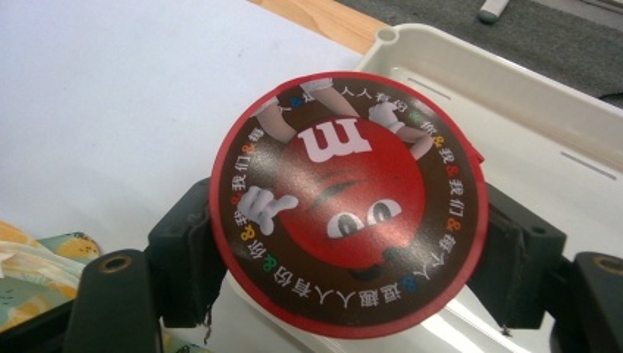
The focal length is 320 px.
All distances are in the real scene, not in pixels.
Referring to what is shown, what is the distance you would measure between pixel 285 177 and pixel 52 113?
260 mm

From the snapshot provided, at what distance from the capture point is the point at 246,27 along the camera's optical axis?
10.90 inches

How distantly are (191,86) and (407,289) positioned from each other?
237 mm

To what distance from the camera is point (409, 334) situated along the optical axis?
0.582ft

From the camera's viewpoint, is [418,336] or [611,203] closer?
[418,336]

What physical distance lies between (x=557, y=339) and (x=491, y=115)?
0.653 feet

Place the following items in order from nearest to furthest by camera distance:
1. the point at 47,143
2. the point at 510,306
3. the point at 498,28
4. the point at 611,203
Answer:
the point at 510,306
the point at 611,203
the point at 47,143
the point at 498,28

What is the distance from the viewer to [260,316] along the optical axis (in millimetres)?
185

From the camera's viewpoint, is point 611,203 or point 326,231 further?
point 611,203

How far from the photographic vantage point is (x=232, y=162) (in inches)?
3.10

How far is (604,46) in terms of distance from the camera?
3.595 ft

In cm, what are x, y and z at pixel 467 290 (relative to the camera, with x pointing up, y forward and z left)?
(-6.7, 18.7, -9.2)

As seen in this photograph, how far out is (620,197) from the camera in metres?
0.20

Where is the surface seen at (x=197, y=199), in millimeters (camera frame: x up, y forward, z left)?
(-6, 82, 29)

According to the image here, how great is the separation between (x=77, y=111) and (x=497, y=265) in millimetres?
291

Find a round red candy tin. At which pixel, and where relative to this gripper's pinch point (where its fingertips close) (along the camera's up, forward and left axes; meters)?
[350,199], offset (0.001, -0.037, 0.000)

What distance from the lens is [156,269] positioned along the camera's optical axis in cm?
6.8

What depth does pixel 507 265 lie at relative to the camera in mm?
71
